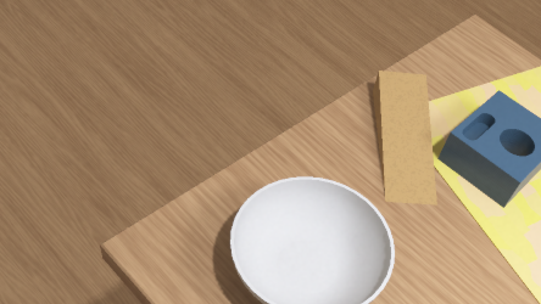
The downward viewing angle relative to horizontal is 50°.
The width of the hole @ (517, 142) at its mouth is 3.7 cm.
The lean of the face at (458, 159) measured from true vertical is 0°.
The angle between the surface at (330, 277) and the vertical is 89°.
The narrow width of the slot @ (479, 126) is 1.8 cm.
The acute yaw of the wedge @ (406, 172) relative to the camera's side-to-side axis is 89°.
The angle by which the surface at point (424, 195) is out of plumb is 78°.
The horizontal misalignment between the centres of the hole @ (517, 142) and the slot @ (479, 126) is 4.2 cm.
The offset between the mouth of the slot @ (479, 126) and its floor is 1.5 cm.
